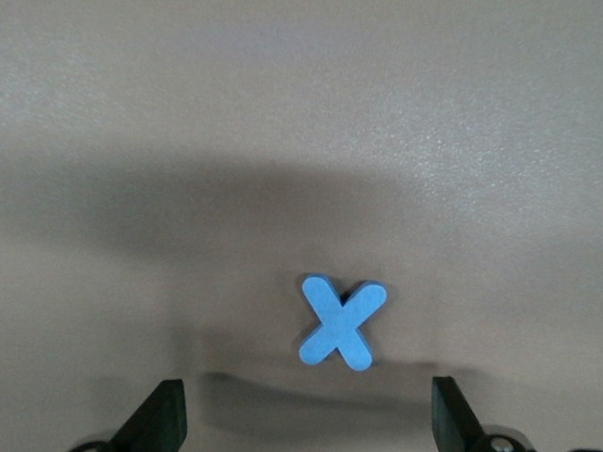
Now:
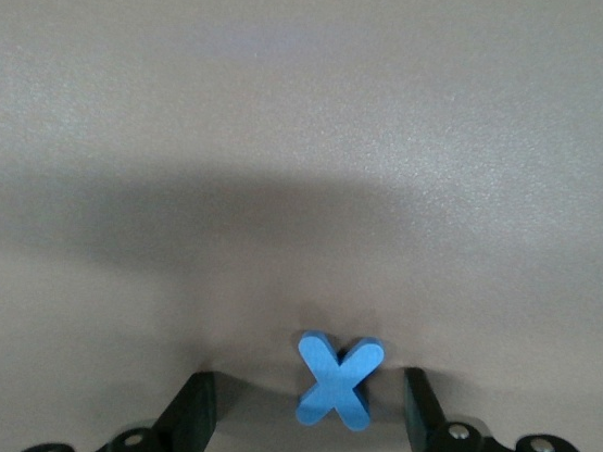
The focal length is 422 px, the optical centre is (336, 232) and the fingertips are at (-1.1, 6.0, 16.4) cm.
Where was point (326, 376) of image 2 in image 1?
[329, 316]
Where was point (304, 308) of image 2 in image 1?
[308, 252]
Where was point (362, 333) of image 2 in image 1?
[365, 276]
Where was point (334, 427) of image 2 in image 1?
[336, 368]
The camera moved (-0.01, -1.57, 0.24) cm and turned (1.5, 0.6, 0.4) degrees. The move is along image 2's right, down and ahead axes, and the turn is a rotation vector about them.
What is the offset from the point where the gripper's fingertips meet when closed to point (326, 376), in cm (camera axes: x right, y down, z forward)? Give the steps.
Match in image 1: (329, 316)
Lens distortion: small
Without the rotation = (329, 316) rotated by (-1.5, -0.6, -0.4) degrees = (325, 328)
Shift in y = 328 - 376 = -48 px
Pixels from centre = 328 - 232 = 96 px
Depth = (focal length * move down - pixels from centre * move ahead) / shift = (422 * (-1.57) - 96 * 0.24) / (-48) = (-662.54 - 23.04) / (-48) = -685.58 / (-48) = 14.3 cm
Right of the camera = (x - centre x) * depth / focal length = (326 - 336) * 14.3 / 422 = -0.3 cm
Down from the camera = (y - centre y) * depth / focal length = (376 - 232) * 14.3 / 422 = 4.9 cm
From the fingertips = (right, down, depth) - fingertips = (-0.3, 4.9, 14.3) - (-1.1, 6.0, 16.4) = (0.8, -1.1, -2.1) cm
Between the fingers? maybe
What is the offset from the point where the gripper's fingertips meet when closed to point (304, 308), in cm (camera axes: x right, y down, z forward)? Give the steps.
Match in image 1: (308, 252)
Lens distortion: small
Without the rotation = (308, 252) rotated by (-1.5, -0.6, -0.4) degrees = (304, 263)
Shift in y = 263 - 308 = -45 px
Pixels from centre = 263 - 232 = 31 px
Depth = (focal length * move down - pixels from centre * move ahead) / shift = (422 * (-1.57) - 31 * 0.24) / (-45) = (-662.54 - 7.44) / (-45) = -669.98 / (-45) = 14.9 cm
Right of the camera = (x - centre x) * depth / focal length = (304 - 336) * 14.9 / 422 = -1.1 cm
Down from the camera = (y - centre y) * depth / focal length = (308 - 232) * 14.9 / 422 = 2.7 cm
From the fingertips = (right, down, depth) - fingertips = (-1.1, 2.7, 14.9) - (-1.1, 6.0, 16.4) = (0.0, -3.3, -1.5) cm
Between the fingers? no
